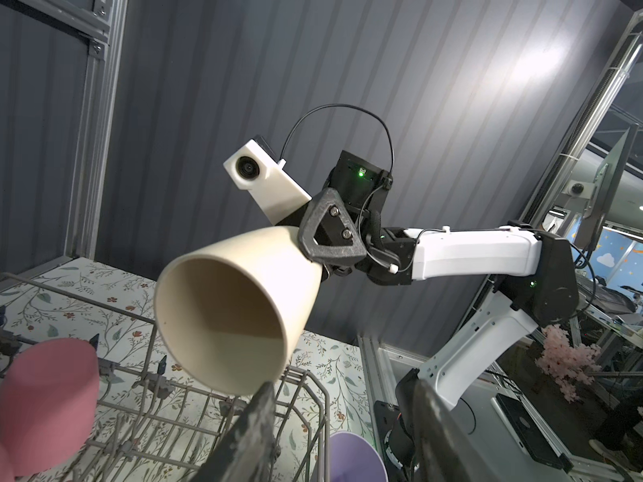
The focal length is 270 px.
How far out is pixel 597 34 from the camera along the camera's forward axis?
21.33 inches

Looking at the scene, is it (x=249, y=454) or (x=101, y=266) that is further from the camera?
(x=101, y=266)

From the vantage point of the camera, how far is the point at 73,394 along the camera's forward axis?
28.9 cm

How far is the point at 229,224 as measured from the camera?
0.688 meters

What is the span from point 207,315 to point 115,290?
570 millimetres

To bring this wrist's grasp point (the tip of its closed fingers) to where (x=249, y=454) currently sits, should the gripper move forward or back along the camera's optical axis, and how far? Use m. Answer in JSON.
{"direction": "back", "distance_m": 0.024}

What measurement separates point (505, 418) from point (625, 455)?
210.4 centimetres

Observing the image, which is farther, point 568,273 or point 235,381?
point 568,273

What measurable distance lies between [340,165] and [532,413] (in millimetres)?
874

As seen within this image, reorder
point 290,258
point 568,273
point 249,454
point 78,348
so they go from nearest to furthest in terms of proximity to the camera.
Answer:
1. point 249,454
2. point 290,258
3. point 78,348
4. point 568,273

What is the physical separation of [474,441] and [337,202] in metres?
0.648

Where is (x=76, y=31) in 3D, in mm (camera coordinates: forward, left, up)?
(526, 437, 353)

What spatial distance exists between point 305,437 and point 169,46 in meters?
0.746

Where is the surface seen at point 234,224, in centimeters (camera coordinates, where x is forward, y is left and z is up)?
(68.8, 21.0, 3.8)

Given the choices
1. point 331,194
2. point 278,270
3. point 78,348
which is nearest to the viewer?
point 278,270

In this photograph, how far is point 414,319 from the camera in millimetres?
764

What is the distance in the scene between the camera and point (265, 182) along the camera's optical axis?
260mm

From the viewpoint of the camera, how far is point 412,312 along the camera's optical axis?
75.7 centimetres

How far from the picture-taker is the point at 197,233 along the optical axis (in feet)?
2.288

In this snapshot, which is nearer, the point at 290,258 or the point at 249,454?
the point at 249,454

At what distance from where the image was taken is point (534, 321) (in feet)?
1.223

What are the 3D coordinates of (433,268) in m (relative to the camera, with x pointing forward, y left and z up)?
(0.353, -0.151, -0.035)

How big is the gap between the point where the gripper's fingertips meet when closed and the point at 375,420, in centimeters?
53.8

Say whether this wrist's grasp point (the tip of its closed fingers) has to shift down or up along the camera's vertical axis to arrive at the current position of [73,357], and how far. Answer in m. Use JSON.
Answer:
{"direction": "down", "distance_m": 0.061}

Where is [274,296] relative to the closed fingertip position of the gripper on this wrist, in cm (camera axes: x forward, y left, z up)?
(2.4, 2.7, 2.9)

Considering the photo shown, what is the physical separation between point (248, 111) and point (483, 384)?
950 millimetres

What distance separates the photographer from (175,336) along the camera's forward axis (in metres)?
0.156
